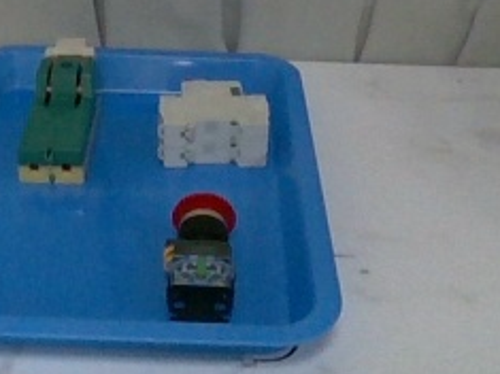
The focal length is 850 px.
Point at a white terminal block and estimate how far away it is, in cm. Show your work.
Location: (213, 122)
Edge pixels: (160, 124), (269, 124)
Size in pixels = 269 - 160 = 109 px
Real size ~ 7.4 cm
Depth = focal length * real size / size in pixels = 850 * 7.4 / 109 = 57.7 cm
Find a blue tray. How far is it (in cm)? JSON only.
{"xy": [20, 264], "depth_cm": 50.6}
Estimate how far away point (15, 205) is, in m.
0.556
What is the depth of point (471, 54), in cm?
73.7
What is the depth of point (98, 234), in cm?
53.2
